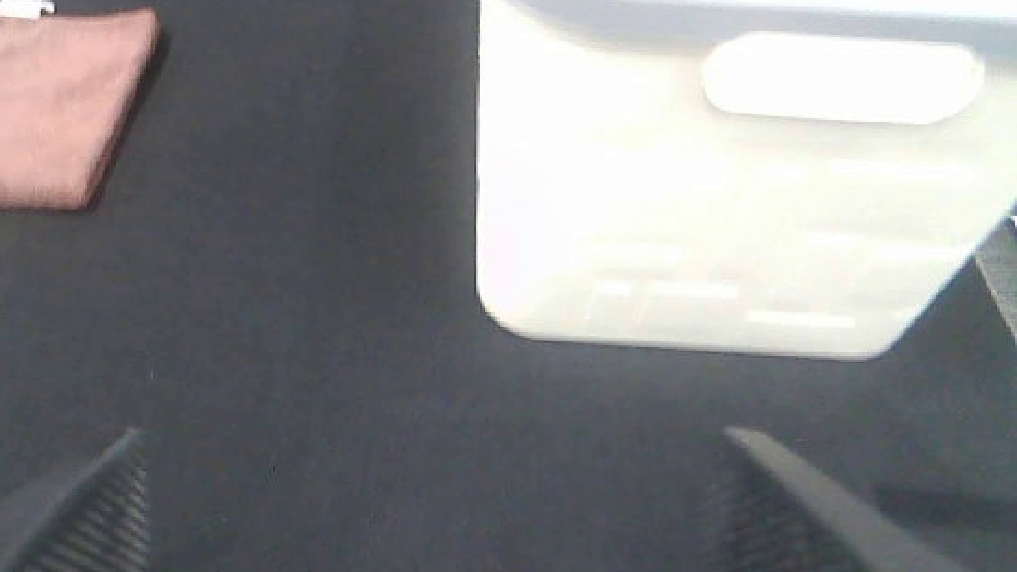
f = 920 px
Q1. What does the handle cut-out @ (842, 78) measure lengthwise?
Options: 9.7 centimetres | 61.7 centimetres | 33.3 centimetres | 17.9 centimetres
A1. 9.7 centimetres

